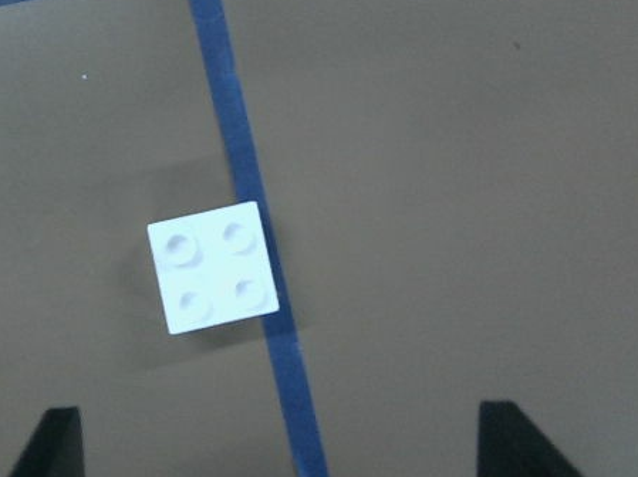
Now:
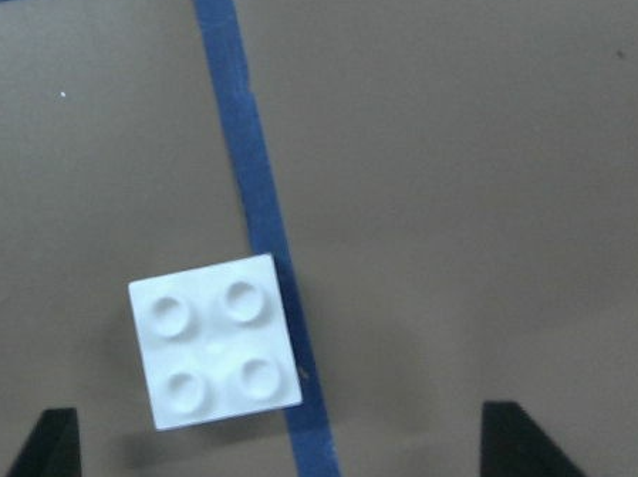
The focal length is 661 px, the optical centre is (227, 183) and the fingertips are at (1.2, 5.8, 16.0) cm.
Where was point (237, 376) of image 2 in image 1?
[231, 292]
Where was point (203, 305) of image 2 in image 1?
[206, 241]
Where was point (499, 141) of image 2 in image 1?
[426, 113]
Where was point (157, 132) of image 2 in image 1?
[159, 106]
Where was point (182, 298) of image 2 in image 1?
[190, 236]
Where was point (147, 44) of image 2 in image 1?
[150, 36]
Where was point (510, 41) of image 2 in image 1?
[435, 35]
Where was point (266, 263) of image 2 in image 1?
[252, 208]
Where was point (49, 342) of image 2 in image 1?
[73, 275]
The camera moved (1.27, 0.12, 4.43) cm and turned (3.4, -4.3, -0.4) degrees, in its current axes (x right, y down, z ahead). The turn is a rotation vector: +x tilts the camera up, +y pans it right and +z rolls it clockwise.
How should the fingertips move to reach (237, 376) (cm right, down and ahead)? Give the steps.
Match in image 1: (231, 292)
Lens distortion: small
Corrected for the turn = (231, 292) rotated by (-3.4, 4.3, 0.4) degrees = (280, 333)
Disparity in x = 280 − 237 = 43 px
Pixels from centre = 280 − 227 = 53 px
Depth = (focal length × move right − pixels from centre × move ahead) / disparity = (661 × 1.27 − 53 × 4.43) / 43 = (839.47 − 234.79) / 43 = 604.68 / 43 = 14.1 cm
Right of the camera = (x − centre x) × depth / focal length = (237 − 227) × 14.1 / 661 = 0.2 cm
Down from the camera = (y − centre y) × depth / focal length = (376 − 183) × 14.1 / 661 = 4.1 cm
From the fingertips = (right, down, depth) − fingertips = (0.2, 4.1, 14.1) − (1.2, 5.8, 16.0) = (-1.0, -1.7, -1.9) cm
If I closed now, would that point be between the fingertips? no
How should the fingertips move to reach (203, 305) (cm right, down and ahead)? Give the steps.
Match in image 1: (206, 241)
Lens distortion: small
Corrected for the turn = (206, 241) rotated by (-3.4, 4.3, 0.4) degrees = (255, 281)
Disparity in x = 255 − 203 = 52 px
Pixels from centre = 255 − 227 = 28 px
Depth = (focal length × move right − pixels from centre × move ahead) / disparity = (661 × 1.27 − 28 × 4.43) / 52 = (839.47 − 124.04) / 52 = 715.43 / 52 = 13.8 cm
Right of the camera = (x − centre x) × depth / focal length = (203 − 227) × 13.8 / 661 = -0.5 cm
Down from the camera = (y − centre y) × depth / focal length = (305 − 183) × 13.8 / 661 = 2.5 cm
From the fingertips = (right, down, depth) − fingertips = (-0.5, 2.5, 13.8) − (1.2, 5.8, 16.0) = (-1.7, -3.3, -2.2) cm
If I closed now, would that point be between the fingertips? no
